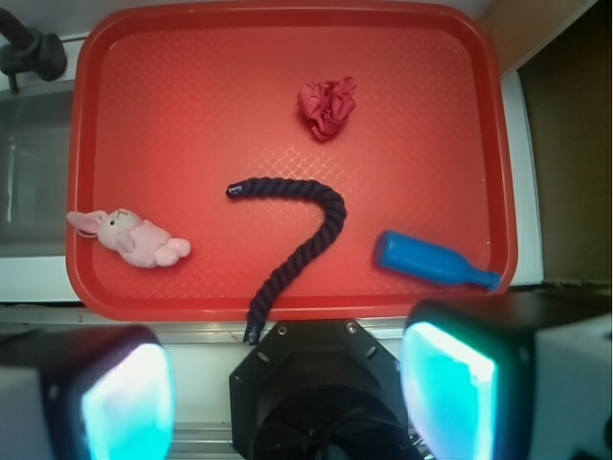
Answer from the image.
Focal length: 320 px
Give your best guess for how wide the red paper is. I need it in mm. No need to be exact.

48 mm

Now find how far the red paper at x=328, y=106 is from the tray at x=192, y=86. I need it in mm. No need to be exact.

132 mm

